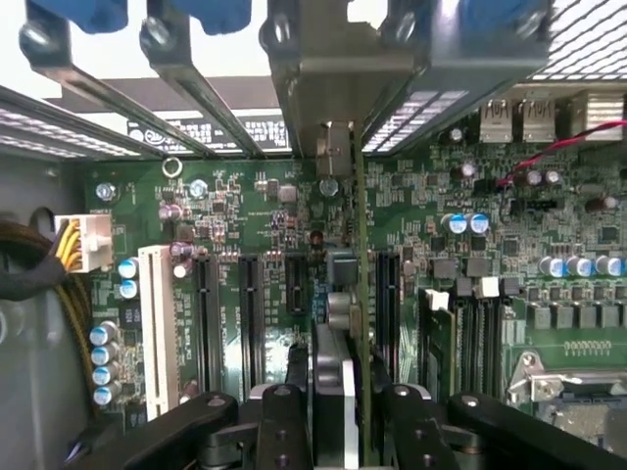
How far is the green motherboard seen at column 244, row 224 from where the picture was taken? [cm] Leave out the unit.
17.4

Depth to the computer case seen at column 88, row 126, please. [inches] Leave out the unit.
4.3

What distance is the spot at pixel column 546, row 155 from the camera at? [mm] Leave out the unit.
171

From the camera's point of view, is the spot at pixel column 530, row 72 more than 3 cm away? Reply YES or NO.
YES

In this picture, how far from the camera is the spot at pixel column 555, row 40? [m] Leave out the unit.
0.103

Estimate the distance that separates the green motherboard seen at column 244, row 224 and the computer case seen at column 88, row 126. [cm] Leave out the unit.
7.7

